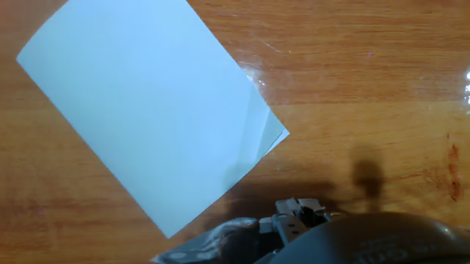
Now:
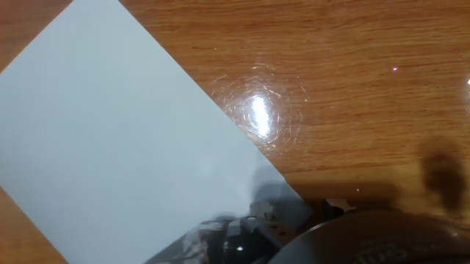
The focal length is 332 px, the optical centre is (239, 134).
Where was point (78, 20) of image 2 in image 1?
out of view
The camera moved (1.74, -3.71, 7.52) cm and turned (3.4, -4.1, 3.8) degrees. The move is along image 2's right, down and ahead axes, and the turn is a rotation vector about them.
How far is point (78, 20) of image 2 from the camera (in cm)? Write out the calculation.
In image 1: out of view, so can't triangulate
Depth ≈ 24.1 cm
